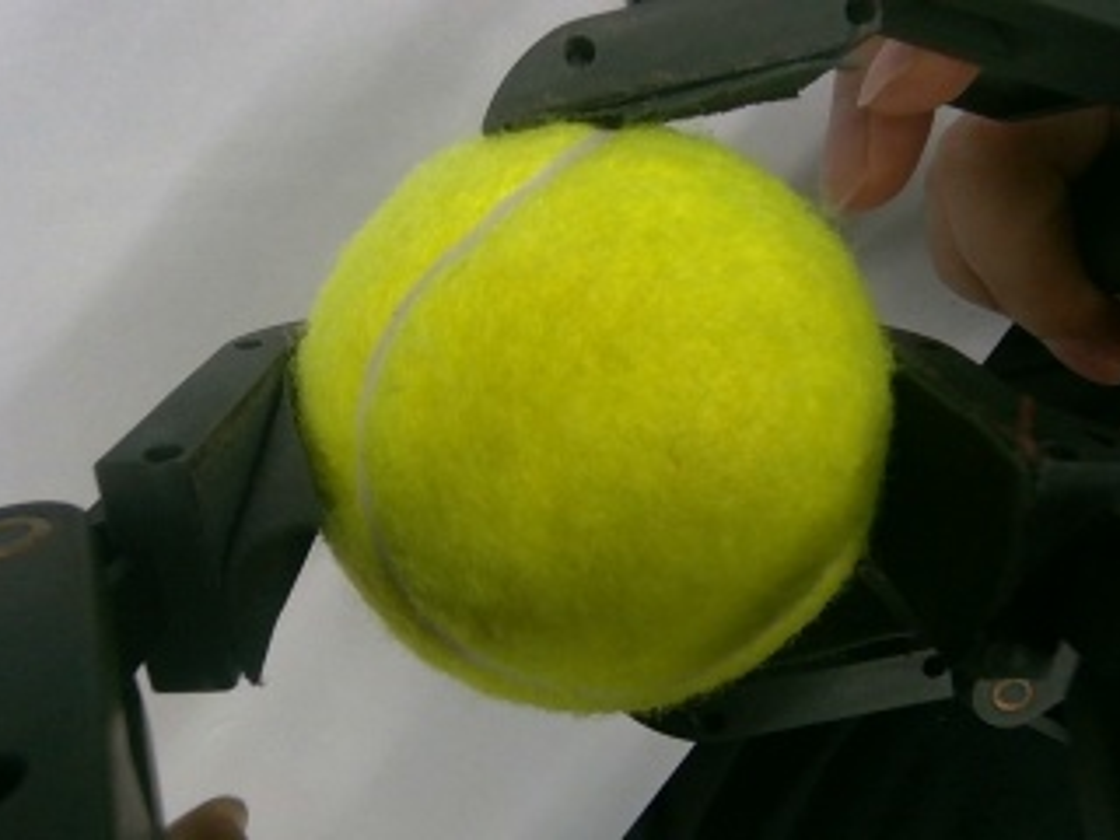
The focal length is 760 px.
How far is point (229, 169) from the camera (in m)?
0.16
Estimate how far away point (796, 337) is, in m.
0.08
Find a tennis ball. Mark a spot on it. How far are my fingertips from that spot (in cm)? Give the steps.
Where the fingertips would meet: at (579, 387), depth: about 10.8 cm
Tennis ball: at (593, 358), depth: about 7.5 cm
Forward = object depth - fingertip depth = 7.5 - 10.8 = -3.3 cm
Right of the fingertips: about 0.0 cm
Down from the fingertips: about -0.1 cm
Straight-line distance = sqrt(forward^2 + right^2 + down^2) = sqrt((-3.3)^2 + 0.0^2 + (-0.1)^2) = 3.3 cm
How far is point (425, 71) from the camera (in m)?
0.17
